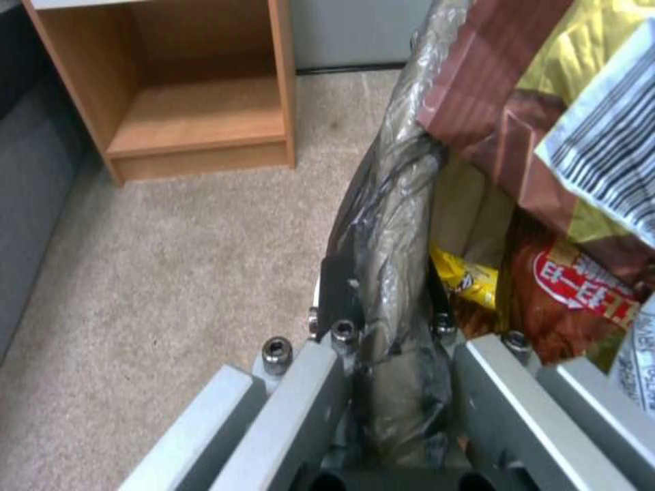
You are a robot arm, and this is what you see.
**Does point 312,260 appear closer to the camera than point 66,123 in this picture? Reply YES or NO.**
YES

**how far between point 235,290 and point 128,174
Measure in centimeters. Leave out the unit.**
35.5

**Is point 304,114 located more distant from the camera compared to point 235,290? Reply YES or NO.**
YES

